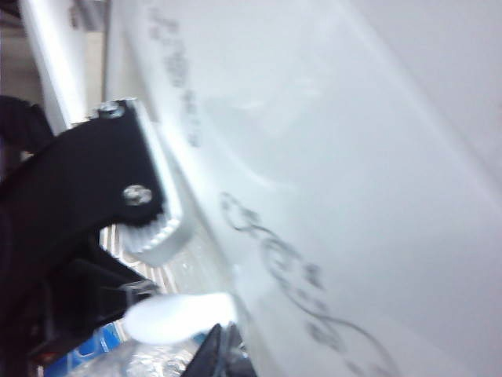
The sideways correction needed to align the end effector with the white switch located at [181, 318] is one inch to the left.
